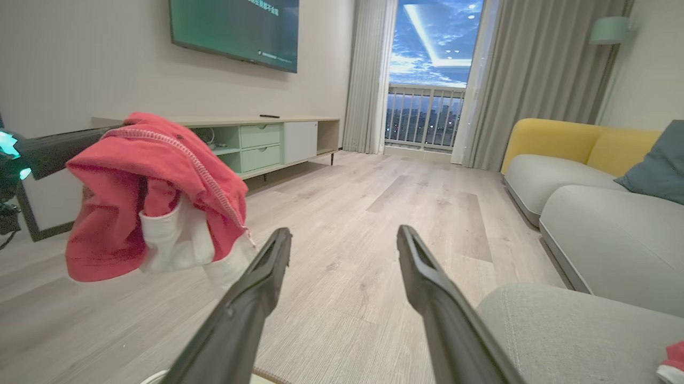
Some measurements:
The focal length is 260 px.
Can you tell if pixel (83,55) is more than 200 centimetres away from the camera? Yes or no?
no

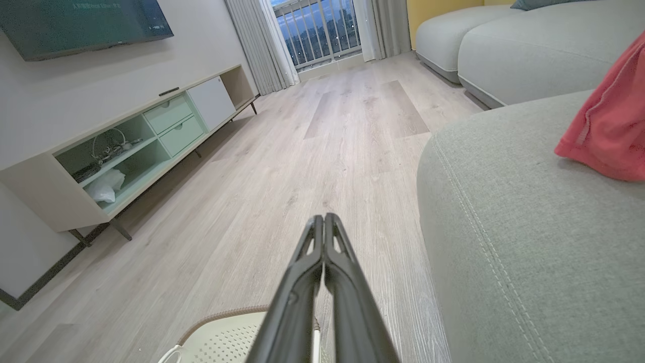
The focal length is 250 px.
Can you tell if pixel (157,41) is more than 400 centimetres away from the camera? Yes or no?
no

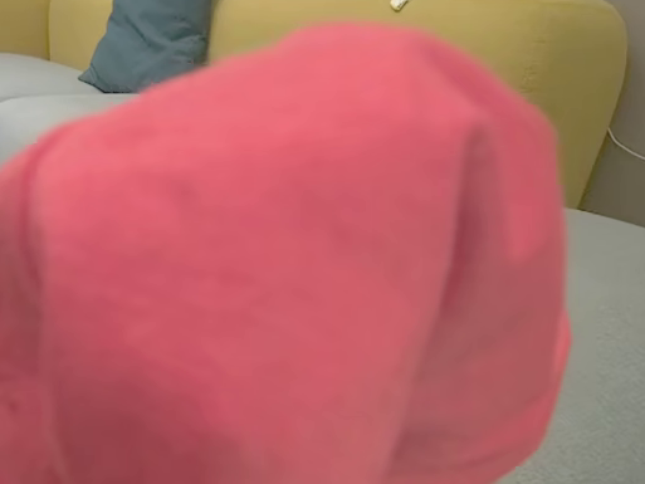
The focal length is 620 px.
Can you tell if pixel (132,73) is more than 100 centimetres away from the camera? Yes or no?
yes

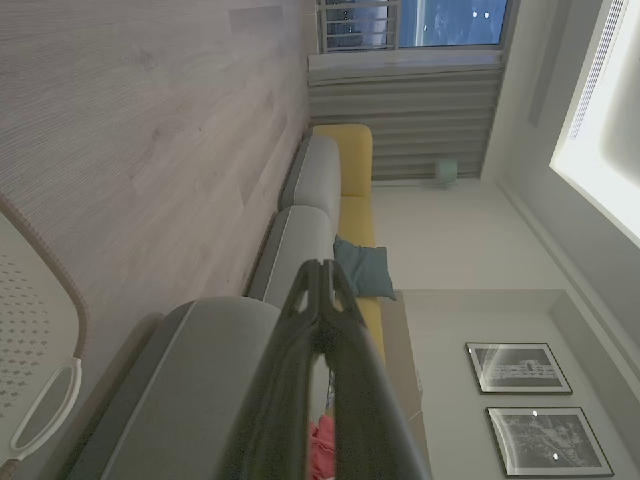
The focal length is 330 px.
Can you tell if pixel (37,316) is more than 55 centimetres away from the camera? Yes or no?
no

